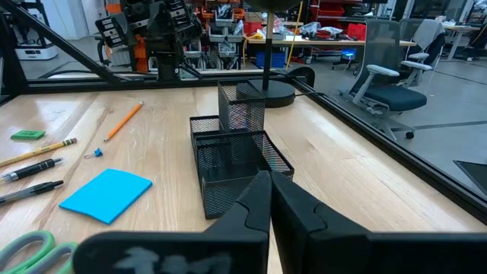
The green scissors at (42, 259) lies roughly 236 mm from the fingertips.
For the fingertips to be even with the organizer at (236, 119), the arm must advance 243 mm.
Measured left/right from the fingertips, the organizer at (236, 119) sits 23 mm to the left.
